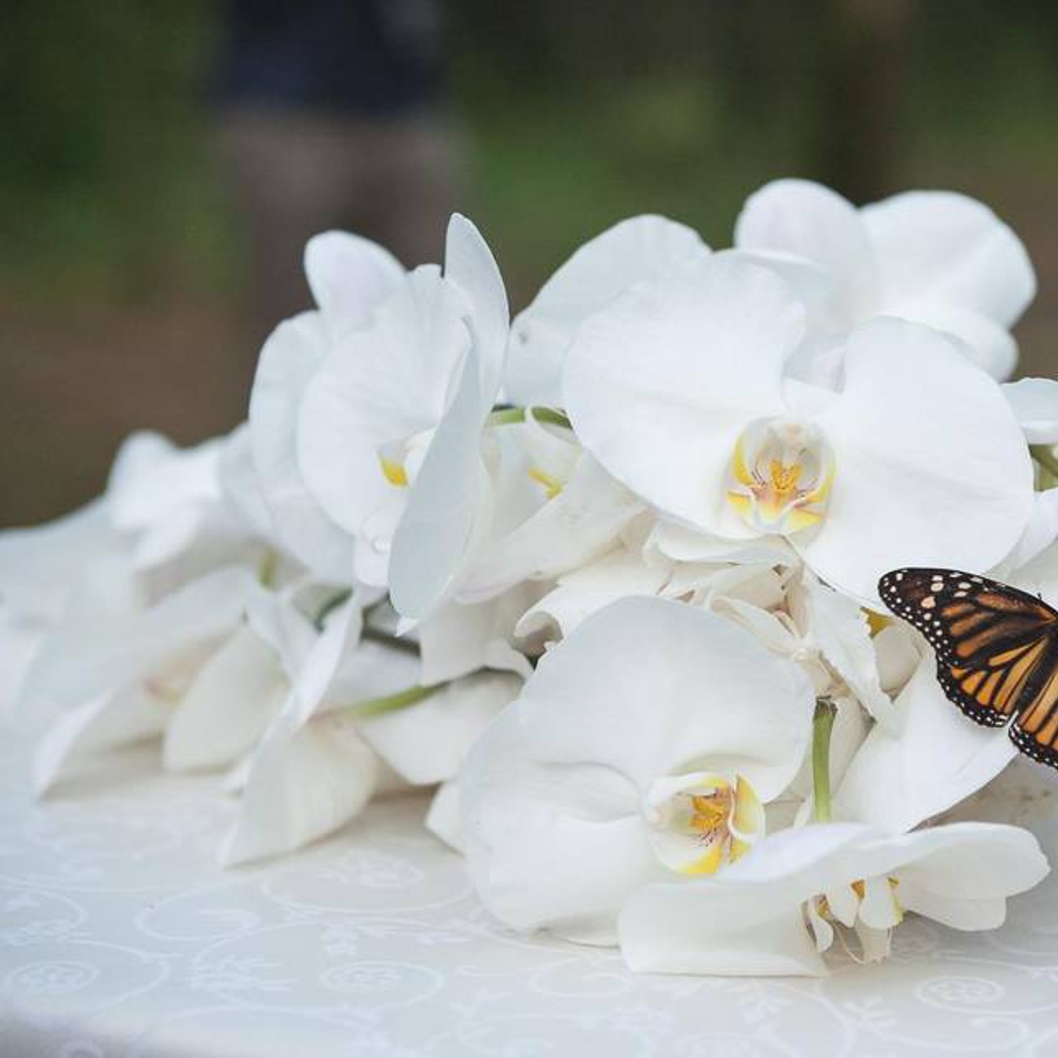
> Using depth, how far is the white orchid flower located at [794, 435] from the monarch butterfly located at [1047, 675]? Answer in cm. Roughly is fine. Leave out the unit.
9
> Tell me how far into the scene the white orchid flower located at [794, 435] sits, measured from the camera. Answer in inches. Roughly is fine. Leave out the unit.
25
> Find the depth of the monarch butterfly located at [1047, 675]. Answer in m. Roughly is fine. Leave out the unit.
0.59
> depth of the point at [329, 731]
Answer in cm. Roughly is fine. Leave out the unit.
71
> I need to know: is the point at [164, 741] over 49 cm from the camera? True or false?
True.
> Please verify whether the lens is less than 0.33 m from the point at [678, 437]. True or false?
False.
